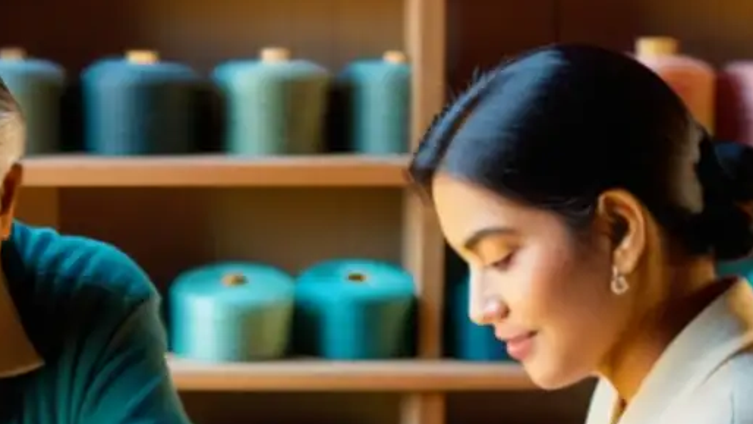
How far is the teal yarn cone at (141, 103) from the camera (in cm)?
369.9
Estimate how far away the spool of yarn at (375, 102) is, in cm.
372.9
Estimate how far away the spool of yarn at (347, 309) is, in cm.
375.0
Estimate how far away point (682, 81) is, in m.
3.682
